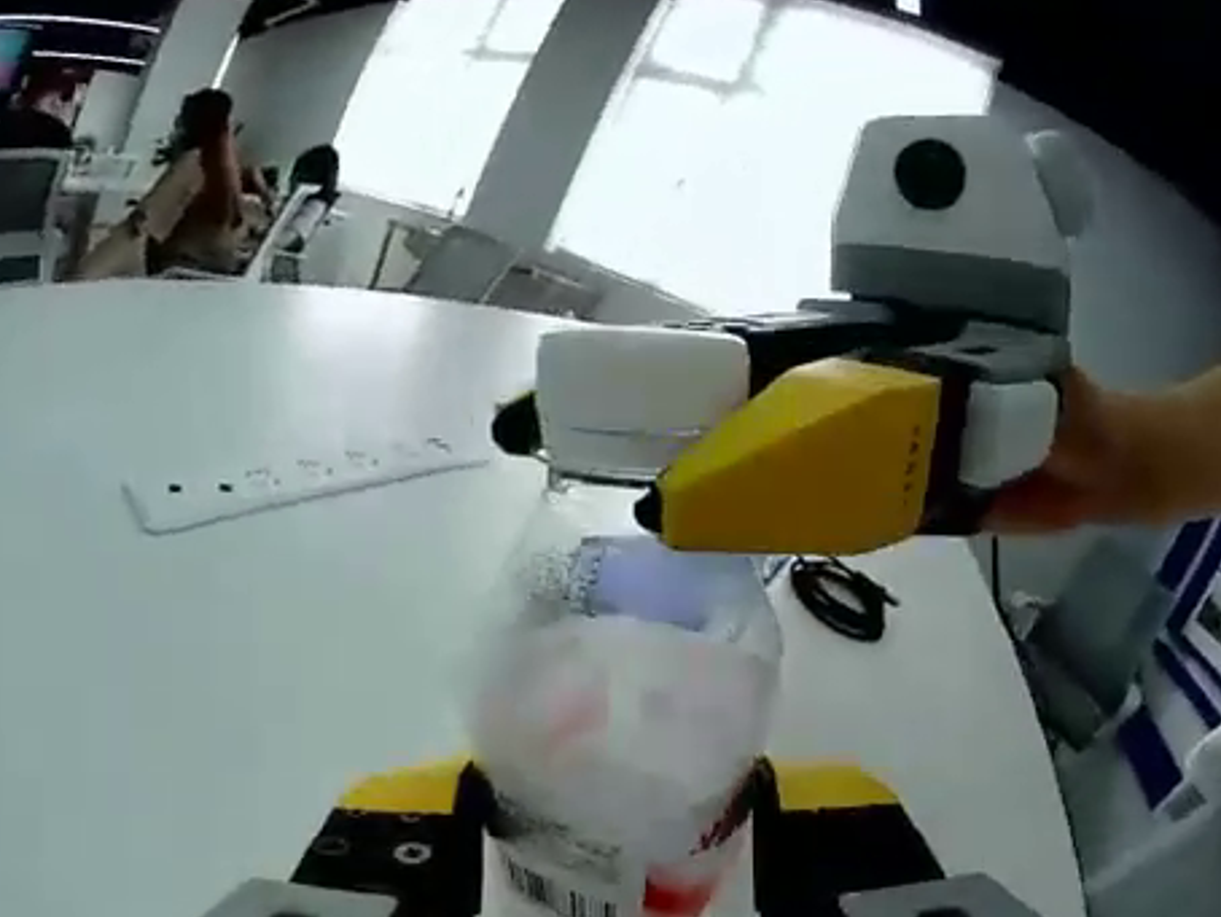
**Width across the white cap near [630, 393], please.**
3 centimetres

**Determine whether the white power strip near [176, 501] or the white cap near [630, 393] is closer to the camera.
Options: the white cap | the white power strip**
the white cap

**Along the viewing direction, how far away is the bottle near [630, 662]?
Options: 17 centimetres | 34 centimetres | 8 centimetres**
8 centimetres

